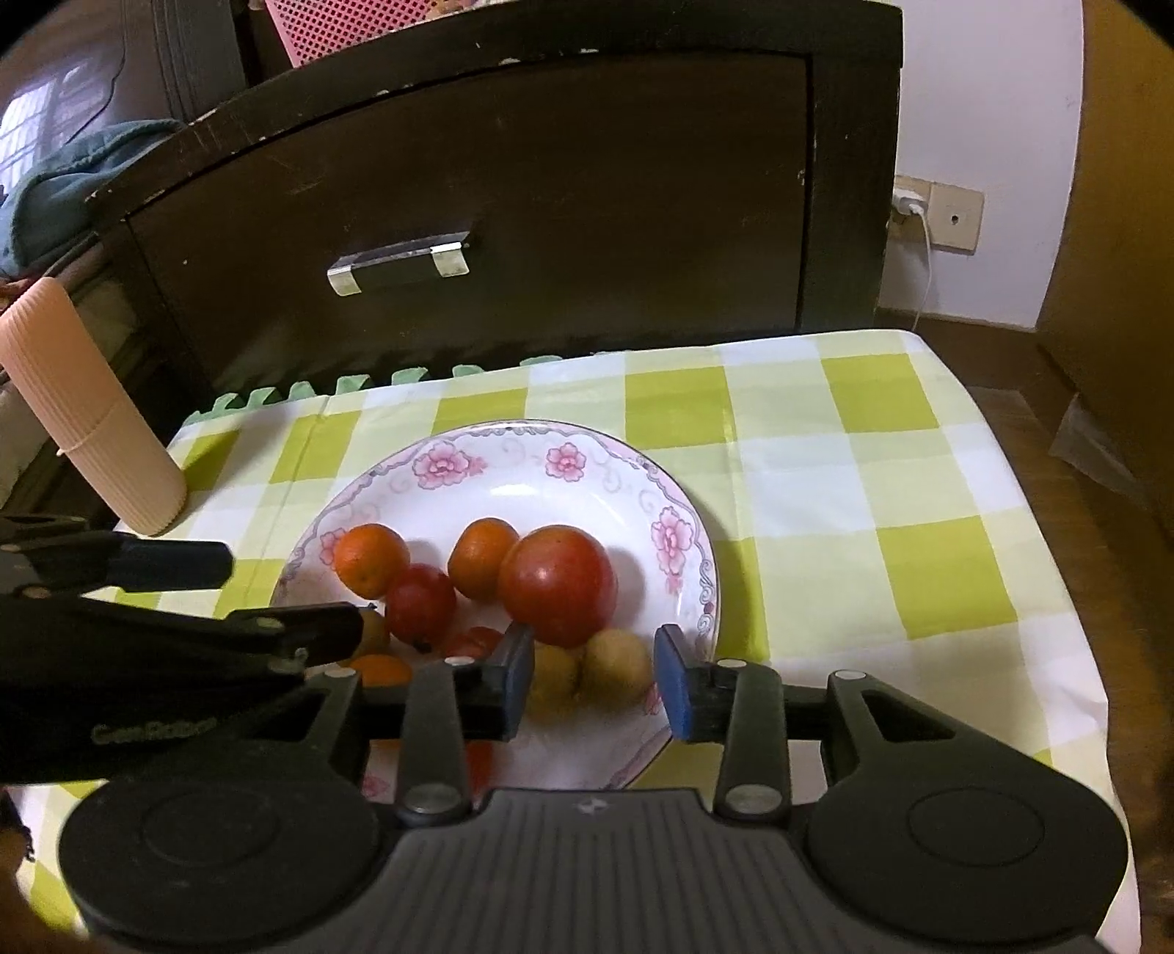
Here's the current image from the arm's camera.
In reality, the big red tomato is 4.0 centimeters wide.
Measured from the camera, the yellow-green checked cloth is 23.3 centimeters away.
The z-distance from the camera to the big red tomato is 18.0 centimeters.
